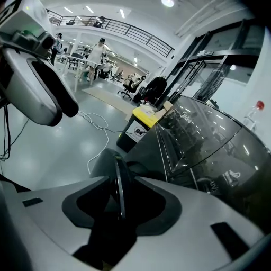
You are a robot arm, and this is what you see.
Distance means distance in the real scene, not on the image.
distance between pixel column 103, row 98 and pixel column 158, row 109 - 1.76 m
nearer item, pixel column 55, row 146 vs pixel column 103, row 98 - Pixel column 55, row 146
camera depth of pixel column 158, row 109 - 2.60 m
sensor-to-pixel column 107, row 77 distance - 3.88 m
